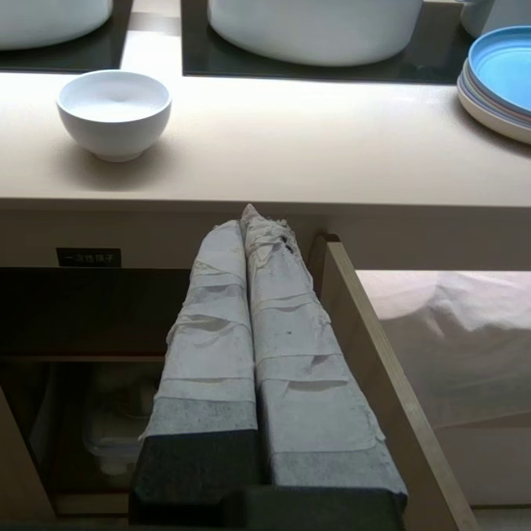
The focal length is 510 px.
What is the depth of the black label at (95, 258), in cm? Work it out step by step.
Actual size ≈ 6.9 cm
Endpoints: (58, 258), (121, 258)
Size in the image = 121 − 58 = 63 px
Depth = focal length × actual size / size in the image = 510 × 6.9 / 63 = 55.9 cm
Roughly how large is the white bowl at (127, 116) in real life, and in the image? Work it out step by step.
Actual size ≈ 10.4 cm
Endpoints: (60, 116), (169, 116)
Size in the image = 169 − 60 = 109 px
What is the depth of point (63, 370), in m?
1.196
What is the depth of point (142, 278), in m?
1.010
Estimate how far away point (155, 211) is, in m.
0.498
